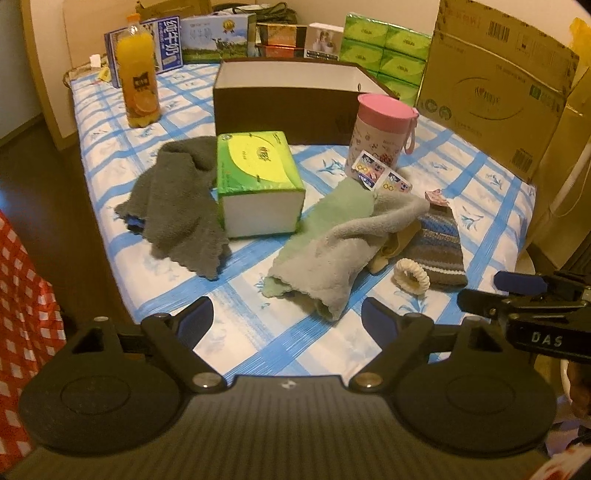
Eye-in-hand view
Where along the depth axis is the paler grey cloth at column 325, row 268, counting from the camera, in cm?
That's 27.5 cm.

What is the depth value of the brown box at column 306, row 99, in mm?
434 mm, roughly.

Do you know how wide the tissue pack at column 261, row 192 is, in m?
Close to 0.096 m.

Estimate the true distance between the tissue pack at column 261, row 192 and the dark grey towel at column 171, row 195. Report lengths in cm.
roughly 12.9 cm

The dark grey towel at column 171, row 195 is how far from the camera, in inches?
Somewhere near 13.2 in.

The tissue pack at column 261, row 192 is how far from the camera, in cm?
The tissue pack at column 261, row 192 sits about 29.9 cm away.

